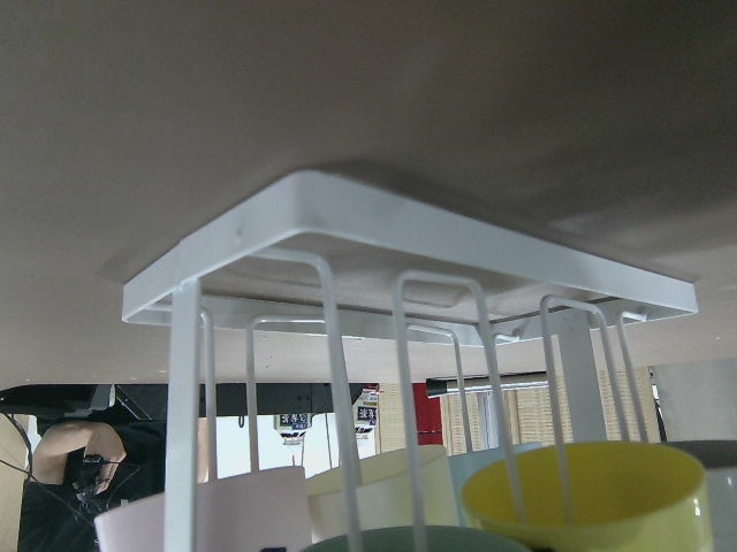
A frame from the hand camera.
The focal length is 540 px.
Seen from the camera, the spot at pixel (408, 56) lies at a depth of 8.3 centimetres.
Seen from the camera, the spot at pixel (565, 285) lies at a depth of 18.1 centimetres.
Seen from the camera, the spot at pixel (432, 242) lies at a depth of 14.0 centimetres.
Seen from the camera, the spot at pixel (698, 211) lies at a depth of 15.7 centimetres.
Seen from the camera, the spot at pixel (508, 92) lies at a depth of 9.4 centimetres.
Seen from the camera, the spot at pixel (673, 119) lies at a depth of 10.5 centimetres.
